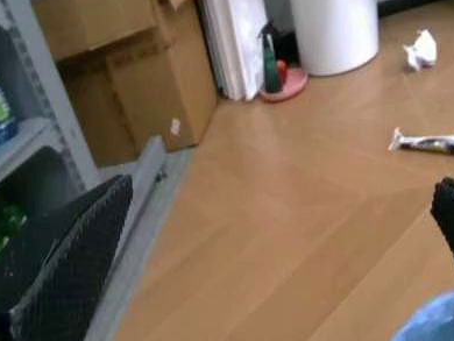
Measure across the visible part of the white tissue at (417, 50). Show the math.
True size ≈ 11.3 cm
Edge pixels: (407, 53), (436, 45)
Size in the image = √((436 - 407)² + (53 - 45)²) = 30 px
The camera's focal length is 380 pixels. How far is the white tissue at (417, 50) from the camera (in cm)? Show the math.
Depth = focal length · true size / size in the image = 380 · 11.3 / 30 = 143.1 cm
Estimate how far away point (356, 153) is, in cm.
108.6
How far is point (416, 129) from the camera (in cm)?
108.4
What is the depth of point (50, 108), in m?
0.916
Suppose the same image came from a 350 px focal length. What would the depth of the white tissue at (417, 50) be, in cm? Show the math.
Depth = focal length · true size / size in the image = 350 · 11.3 / 30 = 131.8 cm
